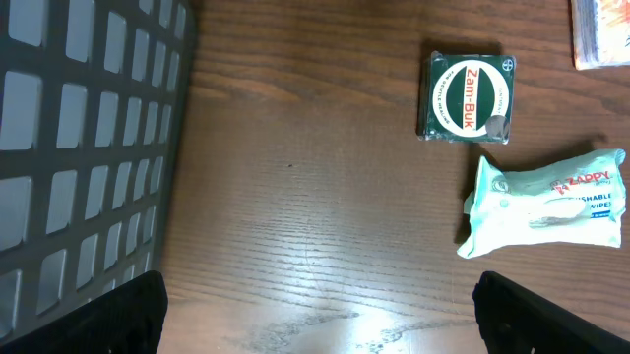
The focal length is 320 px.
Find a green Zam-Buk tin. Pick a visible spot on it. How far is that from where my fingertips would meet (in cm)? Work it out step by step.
Where the fingertips would meet: pixel (313, 290), depth ≈ 9.5 cm
Green Zam-Buk tin: pixel (467, 88), depth ≈ 23.1 cm
Forward = object depth - fingertip depth = 23.1 - 9.5 = 13.6 cm
Right of the fingertips ≈ 11.0 cm
Down from the fingertips ≈ -9.9 cm
Distance = sqrt(forward^2 + right^2 + down^2) = sqrt(13.6^2 + 11.0^2 + (-9.9)^2) = 20.1 cm
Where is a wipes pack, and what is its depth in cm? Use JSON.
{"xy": [556, 203], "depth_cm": 22.4}
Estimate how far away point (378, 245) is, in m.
0.274
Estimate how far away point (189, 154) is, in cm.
27.6
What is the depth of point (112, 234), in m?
0.184
